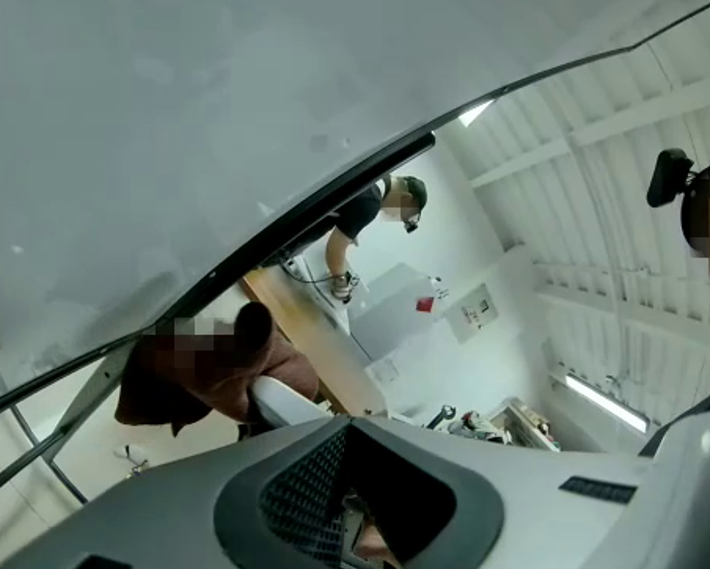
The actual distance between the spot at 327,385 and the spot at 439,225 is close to 2.26 meters.
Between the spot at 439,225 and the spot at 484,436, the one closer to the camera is the spot at 484,436.
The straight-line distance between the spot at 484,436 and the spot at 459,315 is 1.40 meters.
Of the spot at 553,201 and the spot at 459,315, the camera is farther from the spot at 459,315.
